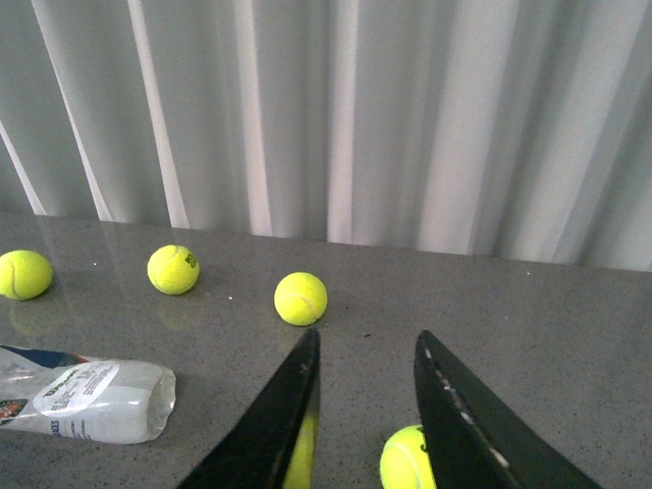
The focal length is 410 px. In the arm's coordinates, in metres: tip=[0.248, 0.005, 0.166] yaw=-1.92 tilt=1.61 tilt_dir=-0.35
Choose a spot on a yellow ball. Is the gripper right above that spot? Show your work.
Yellow ball: at (404, 462)
Where the gripper would land: below the image
Offset right in the image ≈ 0.049 m
Offset up in the image ≈ 0.123 m
Image right, in the arm's axes = (cos(yaw), sin(yaw)) = (cos(-1.92), sin(-1.92)) = (-0.342, -0.940)
Image up, in the arm's axes = (-sin(yaw), cos(yaw)) = (0.940, -0.342)
Move = offset right * image right + offset up * image up = 0.049 * (-0.342, -0.940) + 0.123 * (0.940, -0.342) = (0.099, -0.088) m
New position = tip + move = (0.248, 0.005) + (0.099, -0.088) = (0.347, -0.083) m
Distance to move = sqrt(0.099^2 + (-0.088)^2) = 0.132 m
Lined up (within 0.02 m)? 0.132 >= 0.02, so no
